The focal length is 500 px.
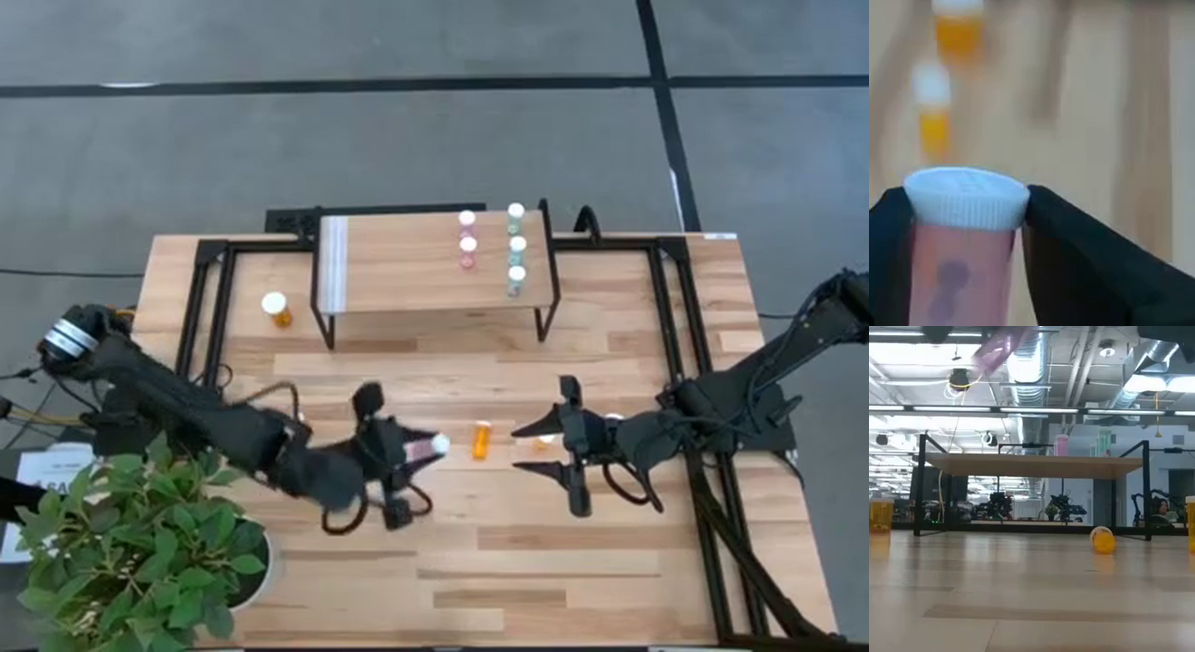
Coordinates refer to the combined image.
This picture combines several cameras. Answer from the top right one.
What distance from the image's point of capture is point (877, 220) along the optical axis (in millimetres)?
85

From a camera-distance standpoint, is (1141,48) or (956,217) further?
(1141,48)

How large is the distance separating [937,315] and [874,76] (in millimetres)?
373

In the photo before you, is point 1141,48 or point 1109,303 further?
point 1141,48

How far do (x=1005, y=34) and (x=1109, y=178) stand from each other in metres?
0.185

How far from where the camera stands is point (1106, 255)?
7.8 cm

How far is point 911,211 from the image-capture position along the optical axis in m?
0.093

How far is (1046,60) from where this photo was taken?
475 mm

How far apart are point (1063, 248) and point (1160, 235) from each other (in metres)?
0.306

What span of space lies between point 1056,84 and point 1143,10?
14.9cm

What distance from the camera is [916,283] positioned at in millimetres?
103

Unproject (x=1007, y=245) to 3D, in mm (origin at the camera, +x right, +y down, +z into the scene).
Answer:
(-6, 17, 105)

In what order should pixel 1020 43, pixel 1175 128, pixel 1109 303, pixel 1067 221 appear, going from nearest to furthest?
pixel 1109 303 → pixel 1067 221 → pixel 1175 128 → pixel 1020 43

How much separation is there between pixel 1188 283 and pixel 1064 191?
1.040 ft

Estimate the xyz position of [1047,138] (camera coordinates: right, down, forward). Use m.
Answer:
(0.010, -0.020, 0.418)

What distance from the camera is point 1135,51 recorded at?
0.495 m

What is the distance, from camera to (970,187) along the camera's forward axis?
0.104 m

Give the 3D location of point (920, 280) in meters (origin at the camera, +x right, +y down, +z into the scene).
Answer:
(-0.023, 0.024, 0.103)

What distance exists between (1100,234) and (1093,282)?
0.60 inches

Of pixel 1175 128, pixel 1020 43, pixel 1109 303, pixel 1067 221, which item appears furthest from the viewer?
pixel 1020 43

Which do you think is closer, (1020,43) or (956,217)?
(956,217)

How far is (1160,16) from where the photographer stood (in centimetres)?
53.3

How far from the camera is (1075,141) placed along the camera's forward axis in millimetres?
419
